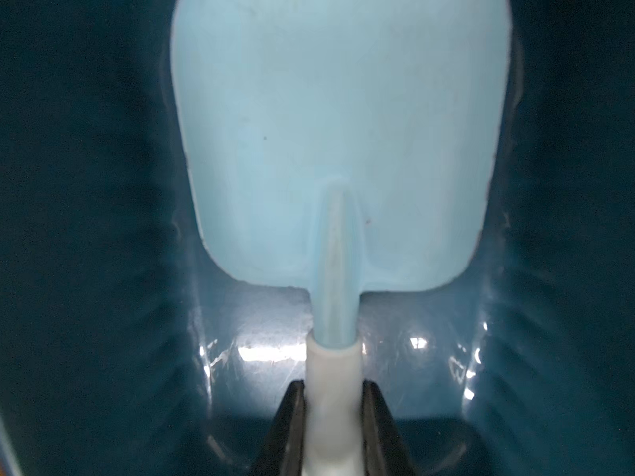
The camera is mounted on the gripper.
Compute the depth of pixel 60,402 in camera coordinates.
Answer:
0.078 m
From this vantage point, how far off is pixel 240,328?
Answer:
0.129 m
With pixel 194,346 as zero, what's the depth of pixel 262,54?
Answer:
-0.038 m
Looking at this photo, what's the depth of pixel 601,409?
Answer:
0.076 m
